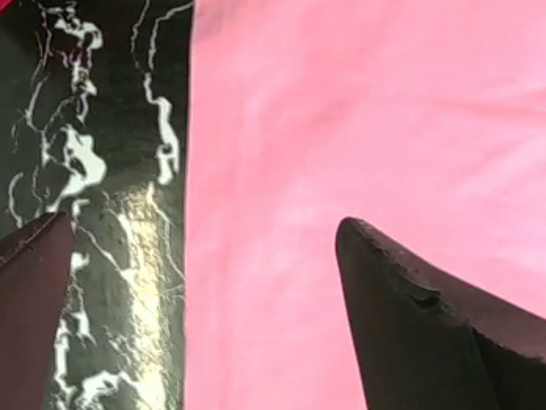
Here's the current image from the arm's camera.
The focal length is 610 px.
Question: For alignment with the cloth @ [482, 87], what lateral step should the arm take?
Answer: Right 159 millimeters

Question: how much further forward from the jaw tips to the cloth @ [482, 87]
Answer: 179 millimeters

